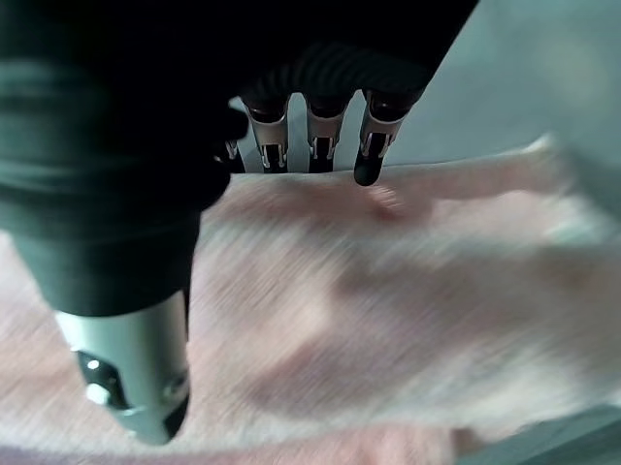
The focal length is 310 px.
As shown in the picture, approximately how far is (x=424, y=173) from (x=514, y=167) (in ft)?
0.207

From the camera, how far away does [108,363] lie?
0.231ft

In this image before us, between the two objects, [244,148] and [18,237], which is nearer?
[18,237]

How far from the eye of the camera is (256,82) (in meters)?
0.068

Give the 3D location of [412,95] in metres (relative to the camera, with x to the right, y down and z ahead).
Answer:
(0.044, -0.057, 0.114)

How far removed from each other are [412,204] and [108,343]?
0.161m

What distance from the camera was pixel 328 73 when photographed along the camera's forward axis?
8.2 cm

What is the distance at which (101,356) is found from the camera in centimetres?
6.9

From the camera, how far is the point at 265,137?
13.8 centimetres

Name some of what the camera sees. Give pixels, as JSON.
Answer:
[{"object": "towel", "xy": [389, 310]}]

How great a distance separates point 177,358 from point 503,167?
22.3 cm

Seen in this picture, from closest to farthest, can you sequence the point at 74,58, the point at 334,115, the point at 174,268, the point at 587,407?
the point at 74,58
the point at 174,268
the point at 334,115
the point at 587,407

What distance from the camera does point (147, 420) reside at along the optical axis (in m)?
0.082

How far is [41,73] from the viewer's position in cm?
4.0

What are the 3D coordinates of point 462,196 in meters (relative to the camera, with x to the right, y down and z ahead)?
(0.103, -0.032, 0.189)

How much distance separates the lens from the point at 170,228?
0.060m

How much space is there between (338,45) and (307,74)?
0.011m

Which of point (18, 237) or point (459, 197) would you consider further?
point (459, 197)
